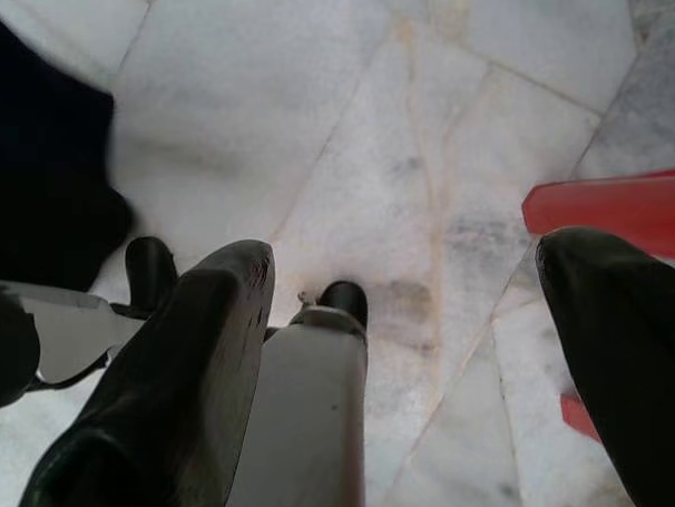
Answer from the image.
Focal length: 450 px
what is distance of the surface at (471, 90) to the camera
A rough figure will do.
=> 60 centimetres.
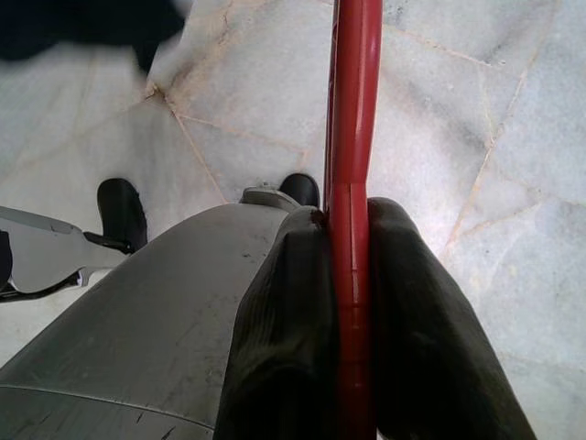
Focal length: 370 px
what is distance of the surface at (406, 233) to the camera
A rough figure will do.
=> 7 centimetres.
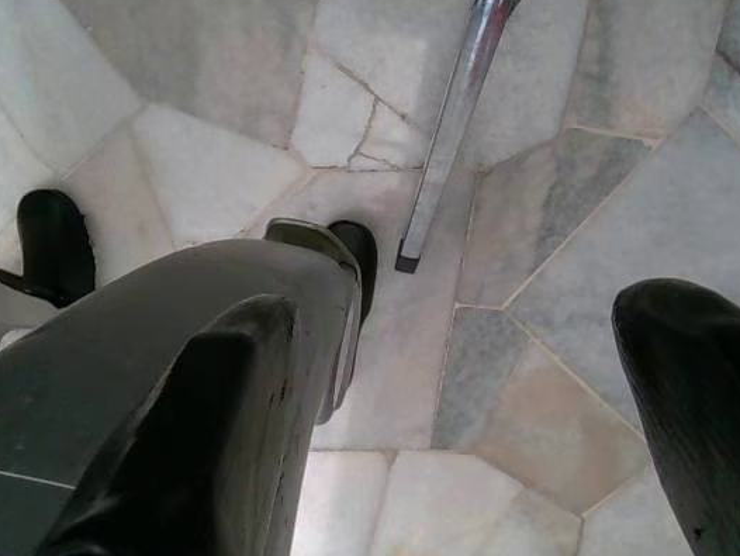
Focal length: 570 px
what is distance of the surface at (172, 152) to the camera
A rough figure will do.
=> 62 centimetres.
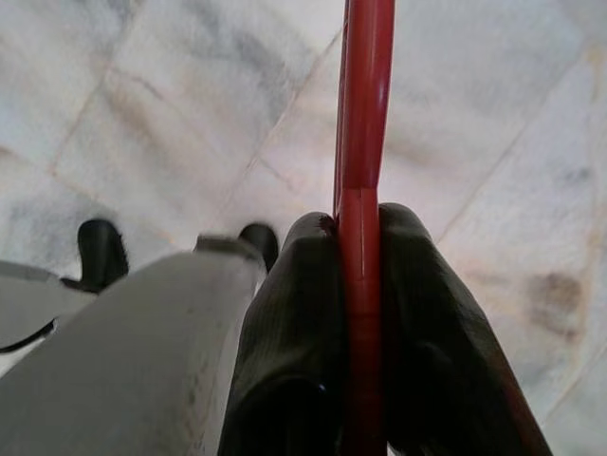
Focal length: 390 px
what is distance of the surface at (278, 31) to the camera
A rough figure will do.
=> 58 centimetres.
